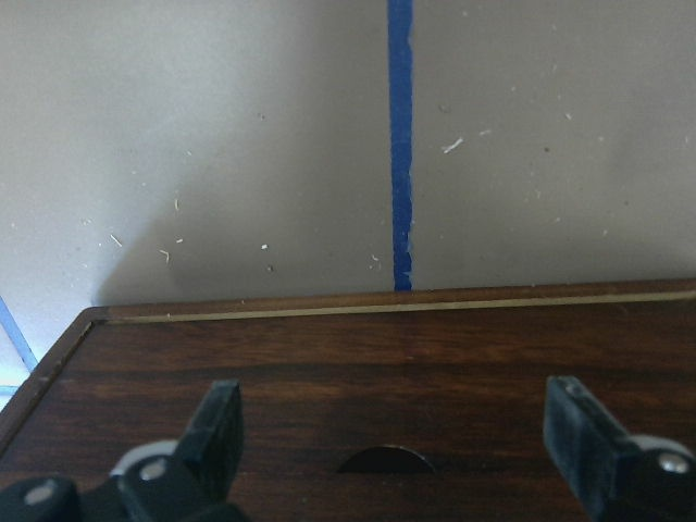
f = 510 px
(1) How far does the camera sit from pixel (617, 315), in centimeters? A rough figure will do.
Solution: 25 cm
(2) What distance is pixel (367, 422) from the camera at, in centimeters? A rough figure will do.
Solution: 21 cm
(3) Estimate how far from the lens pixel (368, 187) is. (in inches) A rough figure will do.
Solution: 10 in
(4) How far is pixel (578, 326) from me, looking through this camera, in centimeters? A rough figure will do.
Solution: 25 cm
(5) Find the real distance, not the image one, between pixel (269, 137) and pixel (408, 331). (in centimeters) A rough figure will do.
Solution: 11 cm
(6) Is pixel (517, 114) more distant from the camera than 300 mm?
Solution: No
